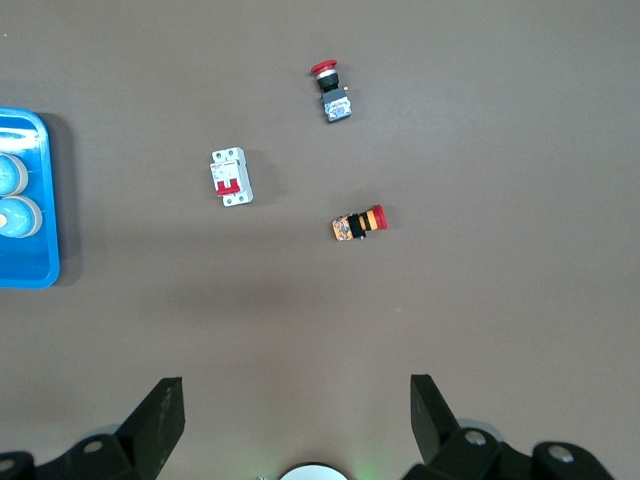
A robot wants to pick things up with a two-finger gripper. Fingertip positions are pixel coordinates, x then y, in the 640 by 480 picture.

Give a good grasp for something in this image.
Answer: [[211, 181], [251, 173]]

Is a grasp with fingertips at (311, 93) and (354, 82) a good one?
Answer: Yes

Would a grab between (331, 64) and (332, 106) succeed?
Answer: No

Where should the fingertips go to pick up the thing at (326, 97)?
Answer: [[314, 99], [352, 85]]

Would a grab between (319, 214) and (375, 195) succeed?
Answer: No

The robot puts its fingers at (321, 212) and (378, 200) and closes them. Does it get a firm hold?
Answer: No

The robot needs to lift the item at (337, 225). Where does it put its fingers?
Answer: [[353, 205], [365, 242]]

